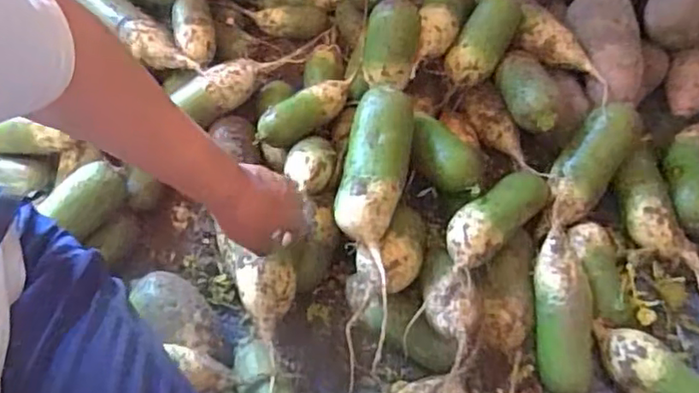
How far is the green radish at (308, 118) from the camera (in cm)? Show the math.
Edges: (258, 140), (349, 82)
Physical span ≈ 14.0 cm
Apparent span = sqrt((349 - 258)^2 + (140 - 82)^2) = 108 px
Focal length ≈ 610 px
Depth = focal length * physical span / apparent span = 610 * 14.0 / 108 = 79.1 cm
